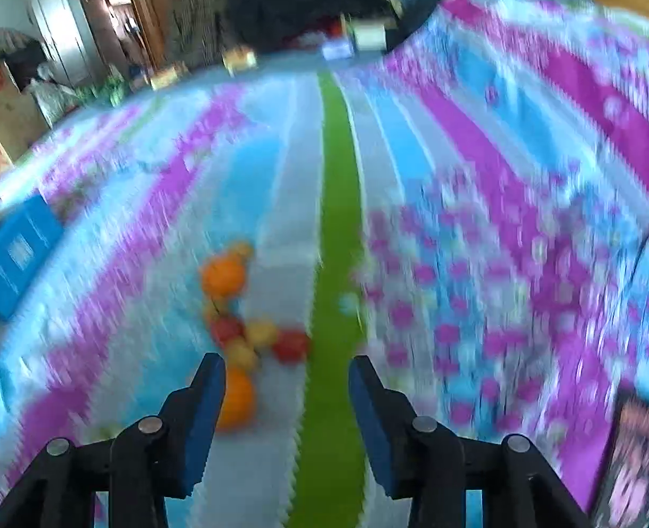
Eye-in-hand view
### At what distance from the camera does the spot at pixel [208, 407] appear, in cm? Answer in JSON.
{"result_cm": 8.4}

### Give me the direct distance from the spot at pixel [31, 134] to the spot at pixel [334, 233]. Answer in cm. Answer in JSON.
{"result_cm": 190.5}

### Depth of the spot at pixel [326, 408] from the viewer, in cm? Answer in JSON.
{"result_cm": 20.1}

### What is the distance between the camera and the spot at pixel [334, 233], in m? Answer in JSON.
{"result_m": 0.317}

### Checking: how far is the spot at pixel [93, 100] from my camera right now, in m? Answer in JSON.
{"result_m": 0.795}

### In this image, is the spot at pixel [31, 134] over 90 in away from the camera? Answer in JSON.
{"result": false}

